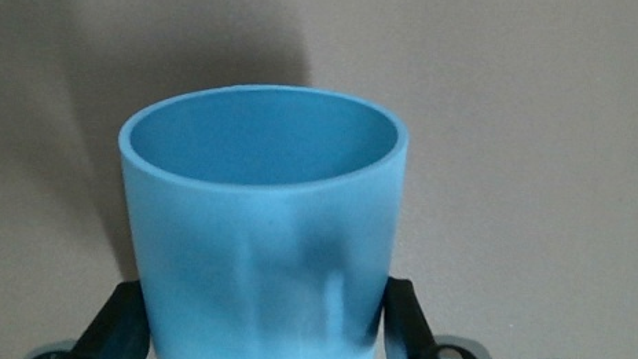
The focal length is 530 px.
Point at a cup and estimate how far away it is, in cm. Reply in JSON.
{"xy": [267, 273], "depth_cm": 11.7}
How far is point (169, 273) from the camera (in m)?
0.125
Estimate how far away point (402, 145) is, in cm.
13.5
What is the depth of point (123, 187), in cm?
18.6
